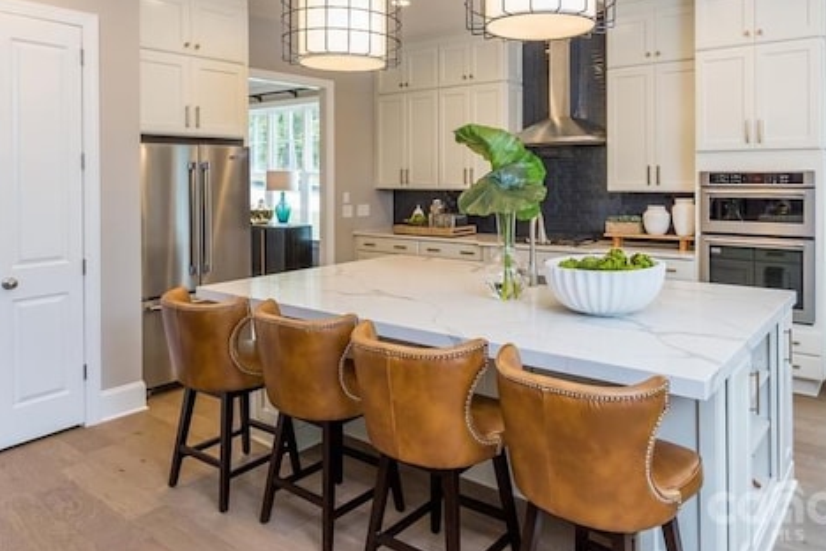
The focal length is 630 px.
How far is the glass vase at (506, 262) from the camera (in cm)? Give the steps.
Edges: (497, 212), (508, 300)
True span ~ 37.4 cm
Span in the image = sqrt((508 - 497)**2 + (300 - 212)**2) = 89 px
Distance = focal length * true span / span in the image = 630 * 37.4 / 89 = 264.7 cm
